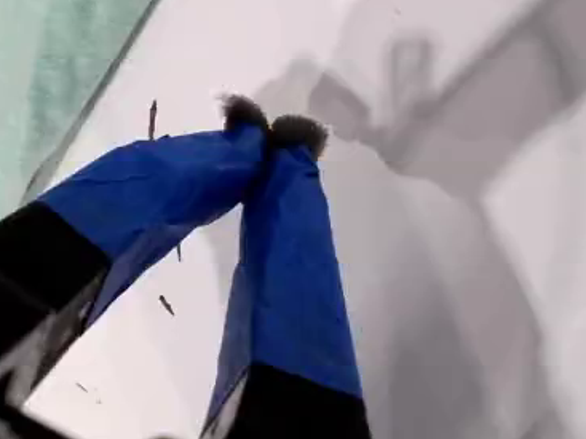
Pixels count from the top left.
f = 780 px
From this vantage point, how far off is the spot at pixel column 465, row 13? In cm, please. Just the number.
16.9
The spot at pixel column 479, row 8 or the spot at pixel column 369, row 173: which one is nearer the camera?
spot at pixel column 479, row 8
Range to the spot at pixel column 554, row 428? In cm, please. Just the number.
18.3
